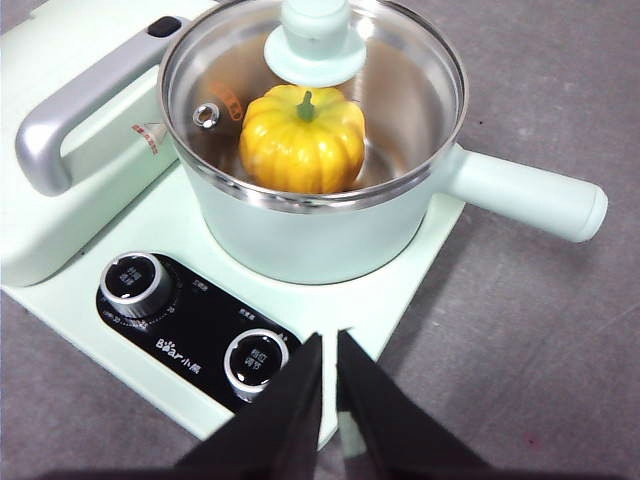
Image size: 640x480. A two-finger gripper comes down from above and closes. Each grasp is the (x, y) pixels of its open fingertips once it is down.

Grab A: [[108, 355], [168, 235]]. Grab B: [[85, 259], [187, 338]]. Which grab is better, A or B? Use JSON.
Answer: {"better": "B", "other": "blocked"}

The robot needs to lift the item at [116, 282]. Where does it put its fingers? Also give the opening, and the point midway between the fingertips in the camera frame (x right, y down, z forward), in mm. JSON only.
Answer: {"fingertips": [[102, 249], [182, 336]], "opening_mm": 77, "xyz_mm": [-108, 30, 260]}

